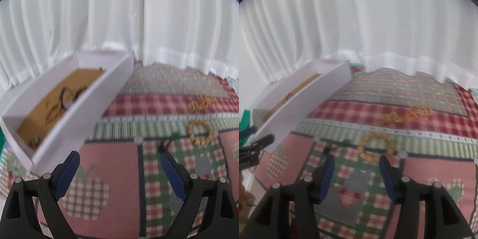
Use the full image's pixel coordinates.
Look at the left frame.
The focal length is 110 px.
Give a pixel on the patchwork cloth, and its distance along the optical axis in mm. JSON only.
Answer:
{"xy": [113, 183], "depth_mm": 201}

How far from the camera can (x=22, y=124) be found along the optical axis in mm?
318

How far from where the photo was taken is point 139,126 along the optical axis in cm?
28.3

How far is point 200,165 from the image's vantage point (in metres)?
0.201

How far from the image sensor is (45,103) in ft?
1.225

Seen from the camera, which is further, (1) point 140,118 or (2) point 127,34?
(2) point 127,34

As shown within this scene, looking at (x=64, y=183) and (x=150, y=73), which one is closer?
(x=64, y=183)

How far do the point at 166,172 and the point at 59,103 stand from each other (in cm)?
39.3

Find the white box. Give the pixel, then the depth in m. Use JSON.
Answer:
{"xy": [87, 103], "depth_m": 0.234}

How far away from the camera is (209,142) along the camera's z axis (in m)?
0.231

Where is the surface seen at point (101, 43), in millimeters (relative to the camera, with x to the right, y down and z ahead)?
(-95, -406, 506)

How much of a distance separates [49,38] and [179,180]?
726 millimetres

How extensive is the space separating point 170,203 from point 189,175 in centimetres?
15.9

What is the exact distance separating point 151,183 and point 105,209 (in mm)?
106

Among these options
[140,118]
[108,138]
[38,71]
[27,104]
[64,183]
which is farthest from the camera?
[38,71]

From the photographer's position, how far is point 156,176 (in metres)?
0.203

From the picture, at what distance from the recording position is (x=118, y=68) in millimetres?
315

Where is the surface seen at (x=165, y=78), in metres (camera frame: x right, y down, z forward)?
(0.193, -0.173, 0.422)

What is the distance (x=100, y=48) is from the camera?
52.4 centimetres
